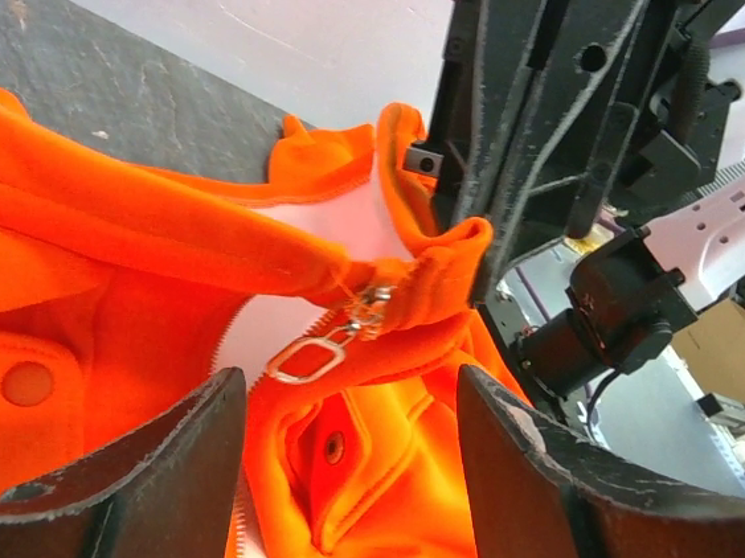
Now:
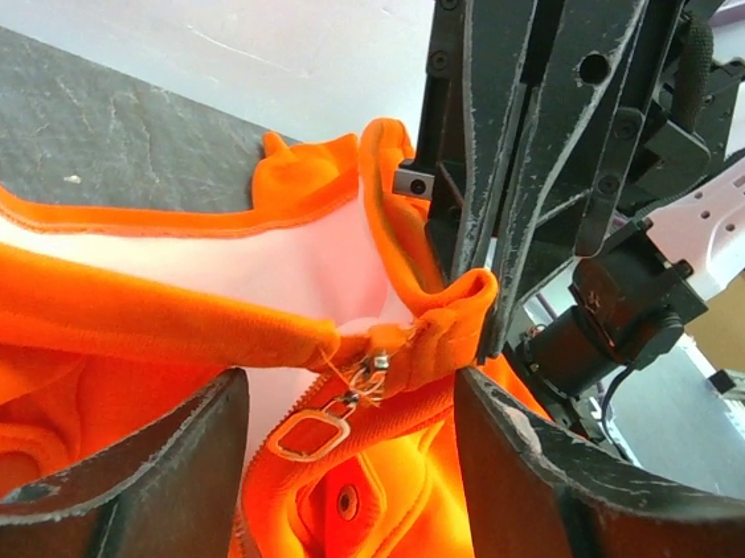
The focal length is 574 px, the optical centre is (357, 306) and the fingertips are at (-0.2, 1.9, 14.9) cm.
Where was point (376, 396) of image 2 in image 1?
[373, 329]
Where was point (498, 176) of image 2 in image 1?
[499, 144]
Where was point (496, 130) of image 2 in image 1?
[501, 104]
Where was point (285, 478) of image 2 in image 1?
[278, 401]
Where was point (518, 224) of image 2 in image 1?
[514, 186]
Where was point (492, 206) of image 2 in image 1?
[492, 170]
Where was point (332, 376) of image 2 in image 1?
[337, 309]
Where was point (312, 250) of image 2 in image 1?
[323, 226]
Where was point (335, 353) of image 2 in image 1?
[343, 277]
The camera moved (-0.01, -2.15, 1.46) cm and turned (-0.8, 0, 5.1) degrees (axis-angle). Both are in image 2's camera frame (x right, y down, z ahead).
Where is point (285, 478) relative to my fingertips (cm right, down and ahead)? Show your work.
Match in image 1: (278, 401)
Lens distortion: small
Without the rotation = (278, 401) rotated by (0.8, 0, -5.1) degrees = (287, 399)
Shift in y = 399 - 478 = -79 px
Pixels from centre = 399 - 306 = 93 px
Depth = (focal length · move down - pixels from centre · move ahead) / shift = (574 · (-2.15) - 93 · 1.46) / (-79) = (-1234.1 - 135.78) / (-79) = -1369.88 / (-79) = 17.3 cm
Right of the camera = (x - centre x) · depth / focal length = (285 - 357) · 17.3 / 574 = -2.2 cm
Down from the camera = (y - centre y) · depth / focal length = (478 - 306) · 17.3 / 574 = 5.2 cm
Offset = (right, down, depth) - fingertips = (-2.2, 5.2, 17.3) - (-0.2, 1.9, 14.9) = (-2.0, 3.3, 2.4) cm
Is that point where the fingertips would close? no
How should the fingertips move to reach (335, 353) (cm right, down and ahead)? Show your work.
Match in image 1: (343, 277)
Lens distortion: small
Without the rotation = (343, 277) rotated by (0.8, 0, -5.1) degrees = (340, 270)
Shift in y = 270 - 353 = -83 px
Pixels from centre = 270 - 306 = -36 px
Depth = (focal length · move down - pixels from centre · move ahead) / shift = (574 · (-2.15) - (-36) · 1.46) / (-83) = (-1234.1 - (-52.56)) / (-83) = -1181.54 / (-83) = 14.2 cm
Right of the camera = (x - centre x) · depth / focal length = (335 - 357) · 14.2 / 574 = -0.5 cm
Down from the camera = (y - centre y) · depth / focal length = (353 - 306) · 14.2 / 574 = 1.2 cm
Offset = (right, down, depth) - fingertips = (-0.5, 1.2, 14.2) - (-0.2, 1.9, 14.9) = (-0.3, -0.7, -0.7) cm
Is that point where the fingertips would close? yes
